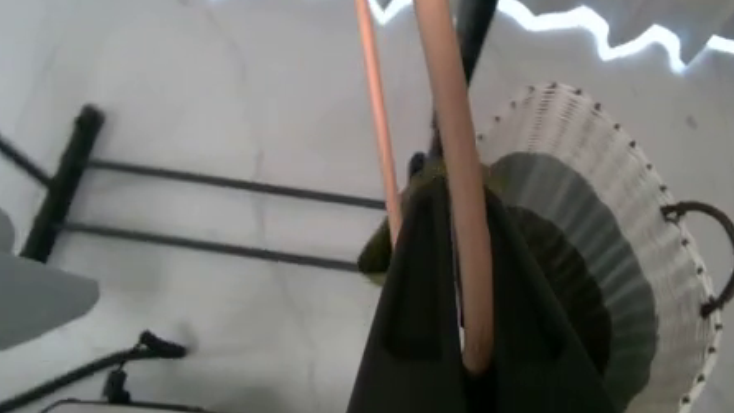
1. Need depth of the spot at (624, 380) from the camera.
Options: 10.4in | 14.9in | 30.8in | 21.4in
30.8in
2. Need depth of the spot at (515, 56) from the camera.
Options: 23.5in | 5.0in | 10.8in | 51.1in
51.1in
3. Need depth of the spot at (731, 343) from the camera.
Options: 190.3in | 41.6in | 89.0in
41.6in
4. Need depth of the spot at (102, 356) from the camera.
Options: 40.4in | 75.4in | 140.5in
40.4in
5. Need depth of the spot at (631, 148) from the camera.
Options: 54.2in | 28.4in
28.4in
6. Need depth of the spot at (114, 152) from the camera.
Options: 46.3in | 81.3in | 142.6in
46.3in
